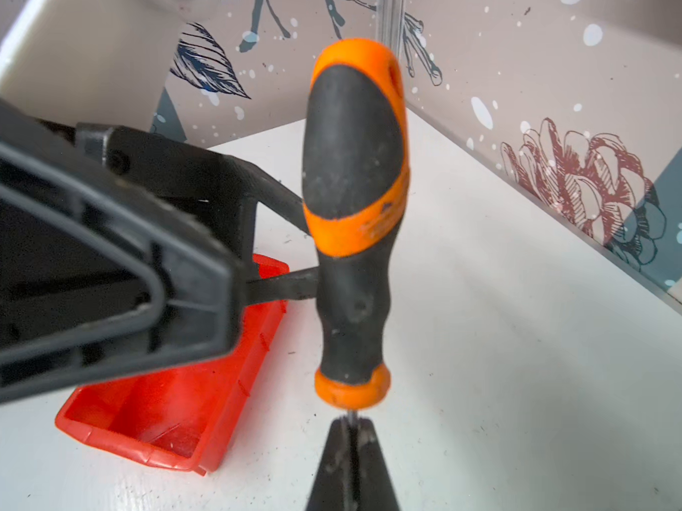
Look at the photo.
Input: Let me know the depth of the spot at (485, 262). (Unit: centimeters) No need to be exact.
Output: 44 centimeters or so.
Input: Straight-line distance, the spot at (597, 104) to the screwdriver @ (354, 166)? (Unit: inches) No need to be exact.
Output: roughly 21 inches
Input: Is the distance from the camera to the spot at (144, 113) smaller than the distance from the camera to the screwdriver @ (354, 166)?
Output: no
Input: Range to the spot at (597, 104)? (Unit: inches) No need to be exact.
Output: I'd estimate 17 inches.
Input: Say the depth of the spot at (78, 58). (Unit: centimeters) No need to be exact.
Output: About 10 centimeters.
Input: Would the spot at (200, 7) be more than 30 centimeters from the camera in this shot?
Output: no
